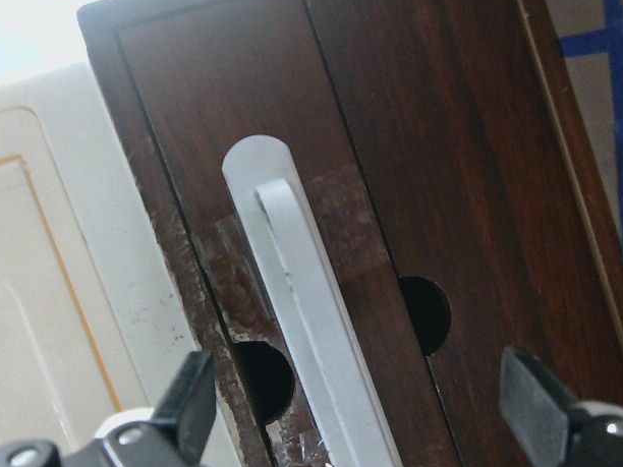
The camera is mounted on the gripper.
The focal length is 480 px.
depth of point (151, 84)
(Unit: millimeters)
197 millimeters
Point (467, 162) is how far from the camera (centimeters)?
21.7 centimeters
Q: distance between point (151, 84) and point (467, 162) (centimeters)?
14.2 centimeters
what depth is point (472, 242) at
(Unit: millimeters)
219 millimeters
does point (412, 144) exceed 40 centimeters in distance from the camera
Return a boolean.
false
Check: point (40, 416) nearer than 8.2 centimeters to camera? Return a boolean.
false
